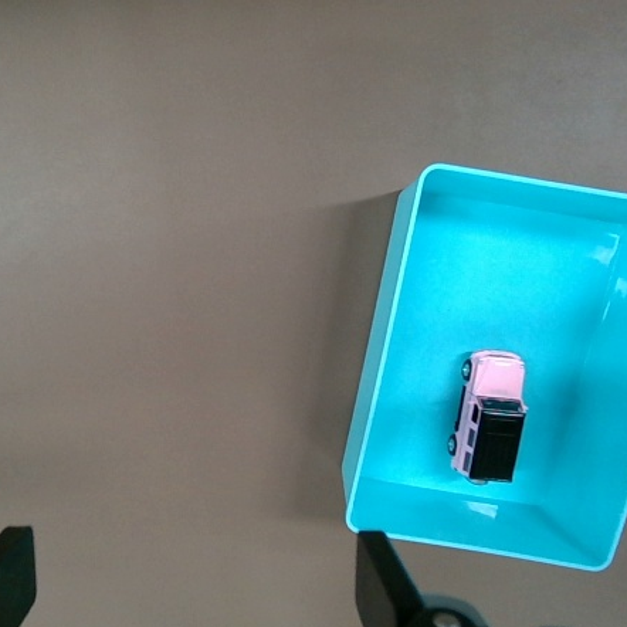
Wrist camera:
> As seen in the frame, should the pink jeep toy be carried up or down to reach the turquoise rectangular bin at 563,275?
Up
> Which way, right or left, should the turquoise rectangular bin at 563,275 be shifted to be centred horizontally in the image?
Left
> The camera is staying still. Which way should the pink jeep toy move so it's centred from side to side in the photo?
Left
